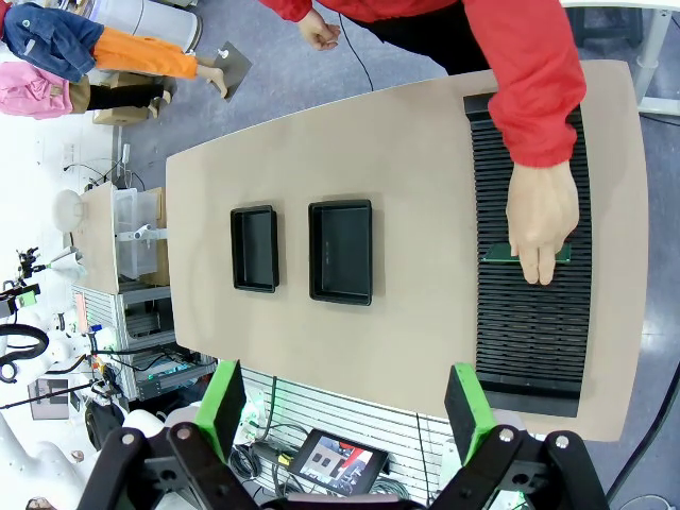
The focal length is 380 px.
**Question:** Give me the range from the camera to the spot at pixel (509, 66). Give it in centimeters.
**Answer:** The spot at pixel (509, 66) sits about 32.8 centimeters away.

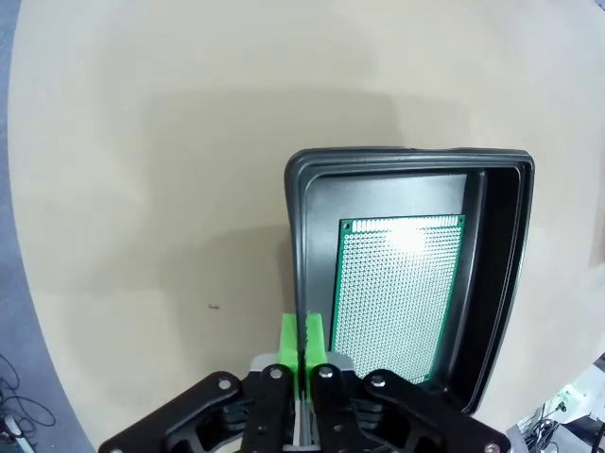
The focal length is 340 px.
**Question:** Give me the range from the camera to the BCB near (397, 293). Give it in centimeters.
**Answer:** The BCB near (397, 293) sits about 16.7 centimeters away.

